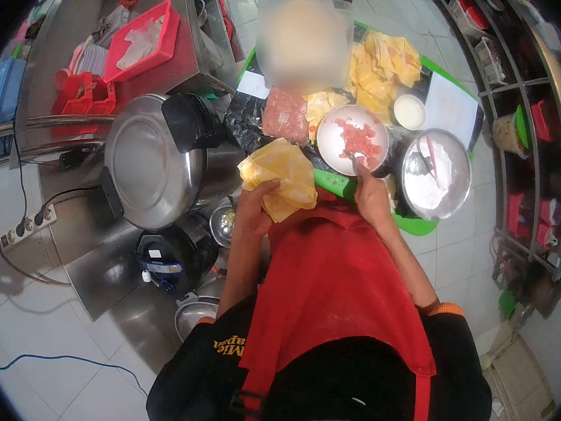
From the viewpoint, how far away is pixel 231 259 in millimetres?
386

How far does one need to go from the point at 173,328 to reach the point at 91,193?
0.677m

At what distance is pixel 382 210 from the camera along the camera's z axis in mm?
385

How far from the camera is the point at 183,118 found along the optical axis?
1.330 ft

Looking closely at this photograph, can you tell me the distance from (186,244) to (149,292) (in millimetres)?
306

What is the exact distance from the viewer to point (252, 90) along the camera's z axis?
51.4 cm

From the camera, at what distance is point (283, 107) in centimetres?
50.3

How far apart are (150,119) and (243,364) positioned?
53.3cm

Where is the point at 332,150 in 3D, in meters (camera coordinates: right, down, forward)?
(0.127, -0.149, 0.511)

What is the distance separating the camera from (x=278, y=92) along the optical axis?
502 millimetres

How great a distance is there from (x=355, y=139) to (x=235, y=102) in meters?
0.329

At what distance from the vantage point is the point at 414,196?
0.484 m

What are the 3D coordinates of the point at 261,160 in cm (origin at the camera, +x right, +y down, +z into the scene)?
(-3.5, -9.3, 39.6)

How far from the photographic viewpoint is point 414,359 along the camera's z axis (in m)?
0.153

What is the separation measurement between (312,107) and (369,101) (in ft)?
0.503

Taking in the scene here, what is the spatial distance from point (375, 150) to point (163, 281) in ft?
2.721

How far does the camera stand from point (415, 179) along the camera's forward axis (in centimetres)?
49.4

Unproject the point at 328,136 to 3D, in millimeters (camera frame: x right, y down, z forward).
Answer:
(115, -182, 497)
